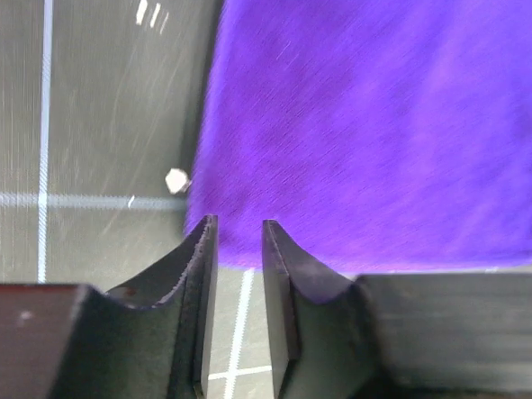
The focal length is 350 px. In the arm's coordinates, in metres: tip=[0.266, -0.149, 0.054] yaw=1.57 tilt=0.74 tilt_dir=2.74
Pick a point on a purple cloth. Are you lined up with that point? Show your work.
Purple cloth: at (369, 120)
Where the gripper would land if it went straight down: (217, 207)
Offset right in the picture ≈ 0.086 m
Offset up in the picture ≈ 0.044 m
Picture right, in the arm's axes = (cos(yaw), sin(yaw)) = (cos(1.57), sin(1.57)) = (0.001, 1.000)
Picture up, in the arm's axes = (-sin(yaw), cos(yaw)) = (-1.000, 0.001)
Move = offset right · picture right + offset up · picture up = 0.086 · (0.001, 1.000) + 0.044 · (-1.000, 0.001) = (-0.044, 0.086) m
Target = tip + move = (0.266, -0.149) + (-0.044, 0.086) = (0.222, -0.063) m
Distance to move = √((-0.044)² + 0.086²) = 0.097 m
Lined up (within 0.02 m)? 0.097 ≥ 0.02, so no
